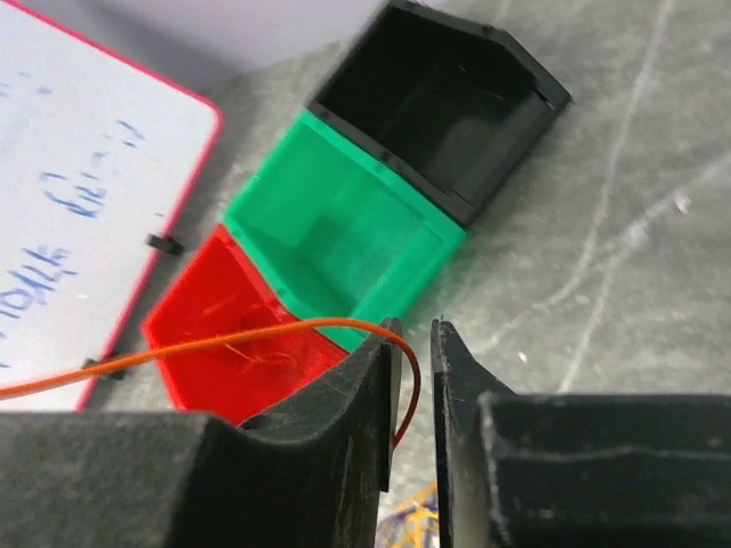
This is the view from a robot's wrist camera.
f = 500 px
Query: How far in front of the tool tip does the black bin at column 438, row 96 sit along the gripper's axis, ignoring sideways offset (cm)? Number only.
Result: 33.8
